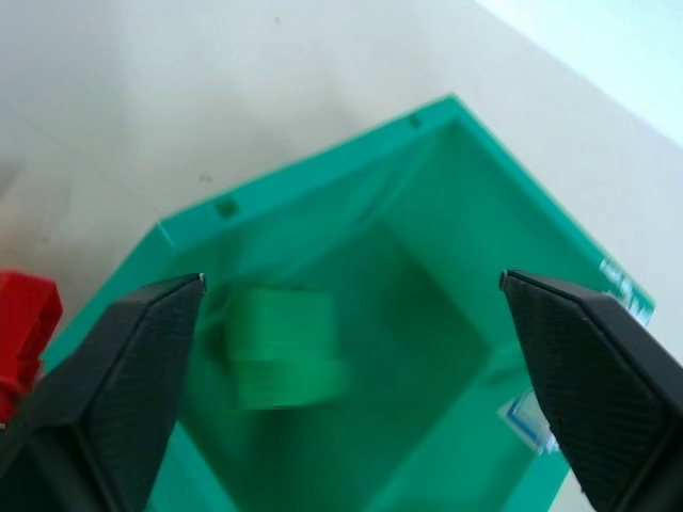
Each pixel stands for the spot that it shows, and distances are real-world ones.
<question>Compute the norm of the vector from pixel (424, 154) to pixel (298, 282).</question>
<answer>roughly 0.09 meters</answer>
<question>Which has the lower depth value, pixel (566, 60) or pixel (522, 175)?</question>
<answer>pixel (522, 175)</answer>
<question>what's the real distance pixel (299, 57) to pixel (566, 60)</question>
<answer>roughly 0.33 meters</answer>
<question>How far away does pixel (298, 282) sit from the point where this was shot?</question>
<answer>roughly 0.21 meters</answer>
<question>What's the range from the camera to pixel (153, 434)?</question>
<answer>roughly 0.07 meters</answer>
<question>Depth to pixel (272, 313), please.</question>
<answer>roughly 0.17 meters</answer>
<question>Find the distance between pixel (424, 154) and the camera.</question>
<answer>roughly 0.20 meters</answer>
